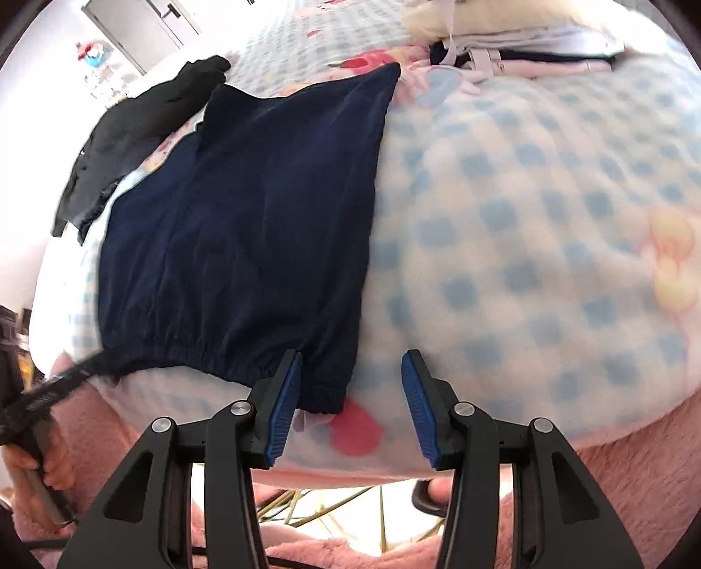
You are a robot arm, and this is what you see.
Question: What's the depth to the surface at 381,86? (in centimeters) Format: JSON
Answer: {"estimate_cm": 16.2}

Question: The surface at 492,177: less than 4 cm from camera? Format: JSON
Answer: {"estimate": false}

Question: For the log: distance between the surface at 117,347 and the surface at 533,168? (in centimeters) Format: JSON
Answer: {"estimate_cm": 31.7}

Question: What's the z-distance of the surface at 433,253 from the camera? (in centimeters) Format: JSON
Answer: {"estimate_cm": 11.2}

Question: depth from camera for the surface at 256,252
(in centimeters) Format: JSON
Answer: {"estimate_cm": 14.8}

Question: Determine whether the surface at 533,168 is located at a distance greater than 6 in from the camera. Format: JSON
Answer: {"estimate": false}

